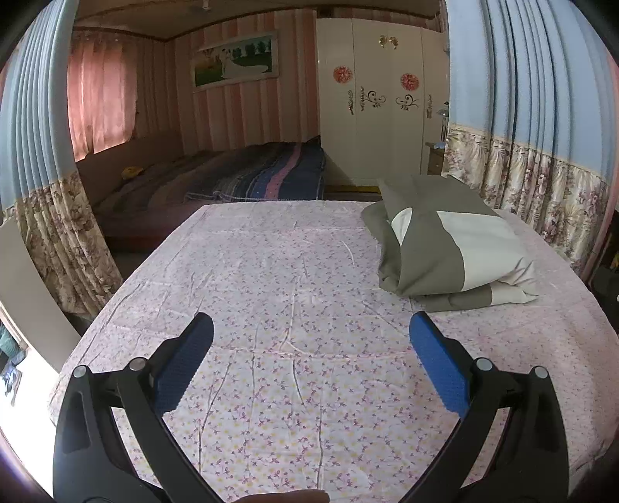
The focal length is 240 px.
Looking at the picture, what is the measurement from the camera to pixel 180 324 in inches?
11.70

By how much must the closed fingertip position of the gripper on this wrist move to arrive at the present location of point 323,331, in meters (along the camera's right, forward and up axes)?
(0.017, 0.158, -0.071)

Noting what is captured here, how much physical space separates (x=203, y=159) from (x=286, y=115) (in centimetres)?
129.2

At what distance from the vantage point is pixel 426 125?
228.1 centimetres

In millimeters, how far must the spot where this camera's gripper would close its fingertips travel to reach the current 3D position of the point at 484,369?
95

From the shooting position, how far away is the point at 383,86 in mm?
2120

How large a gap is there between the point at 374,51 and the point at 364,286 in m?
2.77

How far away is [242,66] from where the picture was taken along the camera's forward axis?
2.50 meters

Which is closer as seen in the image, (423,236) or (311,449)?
(311,449)

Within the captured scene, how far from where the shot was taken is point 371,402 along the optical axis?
0.658 feet

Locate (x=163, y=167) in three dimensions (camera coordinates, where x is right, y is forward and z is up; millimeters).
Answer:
(-1692, 2267, 917)

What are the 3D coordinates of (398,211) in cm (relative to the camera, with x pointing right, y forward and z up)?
(15.7, 40.0, 6.3)

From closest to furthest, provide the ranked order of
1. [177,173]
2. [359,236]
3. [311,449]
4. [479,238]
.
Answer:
1. [311,449]
2. [479,238]
3. [359,236]
4. [177,173]

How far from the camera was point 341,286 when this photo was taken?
0.36m

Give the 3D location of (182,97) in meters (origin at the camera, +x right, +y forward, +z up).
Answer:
(-1.922, 2.709, 2.262)

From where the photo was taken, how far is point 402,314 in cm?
30.2

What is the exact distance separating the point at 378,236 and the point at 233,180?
1.34m

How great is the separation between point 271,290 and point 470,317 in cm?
30.4

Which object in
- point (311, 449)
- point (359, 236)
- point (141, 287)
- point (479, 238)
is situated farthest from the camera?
point (359, 236)

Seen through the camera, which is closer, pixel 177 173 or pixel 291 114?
pixel 177 173

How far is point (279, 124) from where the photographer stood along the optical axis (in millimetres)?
2978

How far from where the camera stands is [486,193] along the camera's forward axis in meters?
0.59

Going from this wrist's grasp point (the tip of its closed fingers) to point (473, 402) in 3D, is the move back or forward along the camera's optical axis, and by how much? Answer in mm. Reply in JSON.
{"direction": "back", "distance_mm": 83}

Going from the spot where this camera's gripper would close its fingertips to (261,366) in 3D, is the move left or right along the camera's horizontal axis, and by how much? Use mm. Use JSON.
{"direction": "left", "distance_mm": 55}

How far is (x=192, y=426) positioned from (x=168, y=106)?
13.176 ft

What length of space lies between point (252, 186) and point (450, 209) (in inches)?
50.72

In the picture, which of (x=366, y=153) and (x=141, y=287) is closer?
(x=141, y=287)
